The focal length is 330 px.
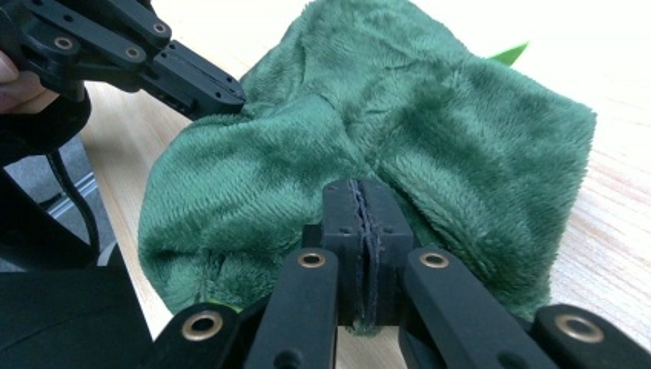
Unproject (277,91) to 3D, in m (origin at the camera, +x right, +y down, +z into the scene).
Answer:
(-0.024, -0.047, 0.169)

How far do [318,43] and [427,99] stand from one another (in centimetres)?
6.3

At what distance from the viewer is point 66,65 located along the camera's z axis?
0.413 ft

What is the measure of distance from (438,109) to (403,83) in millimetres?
18

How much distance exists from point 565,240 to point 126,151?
0.270 metres

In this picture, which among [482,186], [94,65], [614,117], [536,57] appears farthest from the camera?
[536,57]

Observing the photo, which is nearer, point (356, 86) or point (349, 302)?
point (349, 302)

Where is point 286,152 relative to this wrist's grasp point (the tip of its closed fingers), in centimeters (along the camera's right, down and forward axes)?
(-2.3, -1.8, 0.9)

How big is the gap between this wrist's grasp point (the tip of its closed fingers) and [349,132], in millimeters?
29

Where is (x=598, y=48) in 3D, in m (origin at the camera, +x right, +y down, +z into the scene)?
(0.144, -0.072, 0.175)

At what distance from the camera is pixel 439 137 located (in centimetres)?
12.1

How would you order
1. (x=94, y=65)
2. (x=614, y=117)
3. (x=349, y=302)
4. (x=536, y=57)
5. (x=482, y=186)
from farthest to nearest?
1. (x=536, y=57)
2. (x=614, y=117)
3. (x=94, y=65)
4. (x=482, y=186)
5. (x=349, y=302)

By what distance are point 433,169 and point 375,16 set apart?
0.255 feet

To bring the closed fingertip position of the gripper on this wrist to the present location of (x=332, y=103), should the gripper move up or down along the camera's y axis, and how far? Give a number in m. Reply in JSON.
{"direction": "up", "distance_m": 0.038}

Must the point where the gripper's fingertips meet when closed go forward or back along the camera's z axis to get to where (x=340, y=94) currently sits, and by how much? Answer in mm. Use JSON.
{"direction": "forward", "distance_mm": 23}

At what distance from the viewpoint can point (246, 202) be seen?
10.9 cm

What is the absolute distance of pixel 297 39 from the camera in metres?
0.167

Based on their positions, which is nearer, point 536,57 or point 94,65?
point 94,65

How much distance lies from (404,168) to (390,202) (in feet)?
0.078

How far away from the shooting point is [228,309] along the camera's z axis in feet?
0.190

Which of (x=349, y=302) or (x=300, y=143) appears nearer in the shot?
(x=349, y=302)

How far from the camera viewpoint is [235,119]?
151 millimetres

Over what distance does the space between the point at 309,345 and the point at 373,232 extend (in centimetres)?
3.5

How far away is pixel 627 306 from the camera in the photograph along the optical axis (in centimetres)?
11.6

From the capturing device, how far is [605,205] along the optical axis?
5.31 inches

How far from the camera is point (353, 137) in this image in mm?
122

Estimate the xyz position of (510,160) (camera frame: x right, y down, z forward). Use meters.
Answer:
(0.063, -0.008, 0.113)
